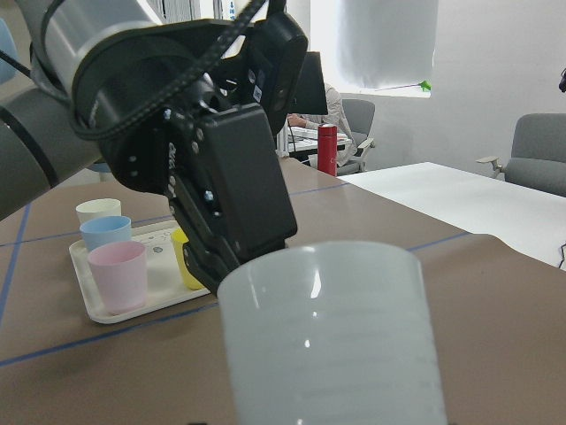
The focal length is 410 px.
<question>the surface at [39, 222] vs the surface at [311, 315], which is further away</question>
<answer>The surface at [39, 222]</answer>
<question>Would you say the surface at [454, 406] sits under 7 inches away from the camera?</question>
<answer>No</answer>
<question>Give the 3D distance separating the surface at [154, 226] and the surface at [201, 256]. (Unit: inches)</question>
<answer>25.4 inches</answer>
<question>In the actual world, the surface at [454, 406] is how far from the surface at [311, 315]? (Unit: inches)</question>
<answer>13.9 inches</answer>
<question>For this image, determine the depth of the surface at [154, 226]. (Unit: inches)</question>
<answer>33.5 inches</answer>
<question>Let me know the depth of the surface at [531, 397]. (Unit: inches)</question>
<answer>16.2 inches</answer>
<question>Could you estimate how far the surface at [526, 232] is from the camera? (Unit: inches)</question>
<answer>41.5 inches</answer>
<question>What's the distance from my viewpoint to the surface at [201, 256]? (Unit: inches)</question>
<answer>9.6 inches</answer>
